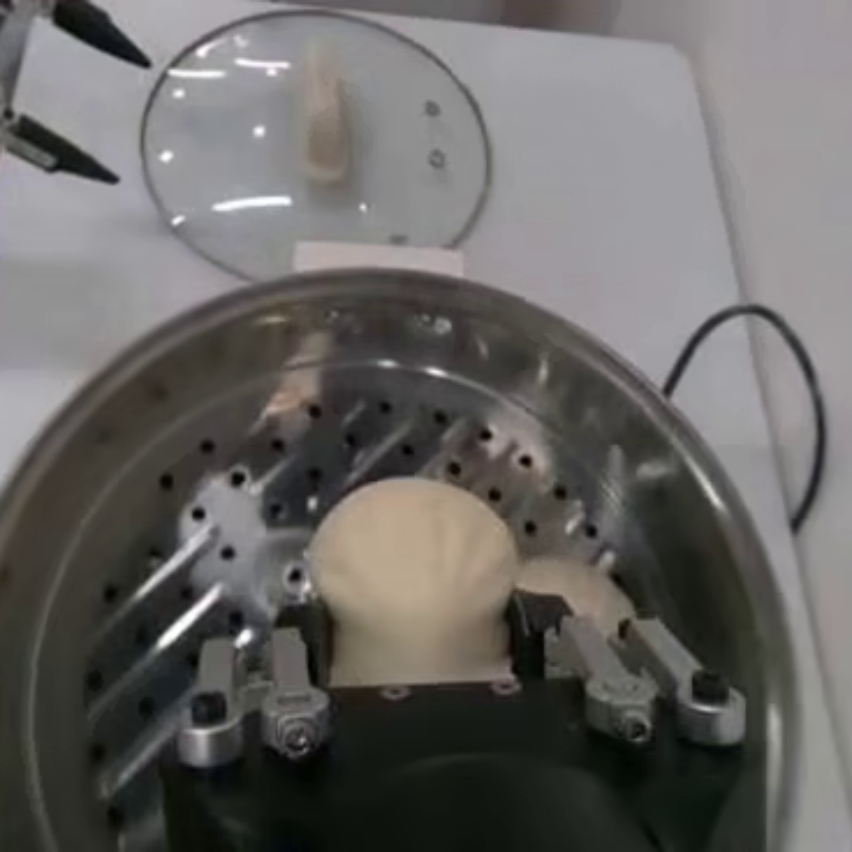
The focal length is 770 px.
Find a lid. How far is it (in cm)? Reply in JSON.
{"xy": [313, 128], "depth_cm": 57.5}
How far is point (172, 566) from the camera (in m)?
0.337
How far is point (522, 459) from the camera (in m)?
0.381
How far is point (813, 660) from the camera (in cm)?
51.2
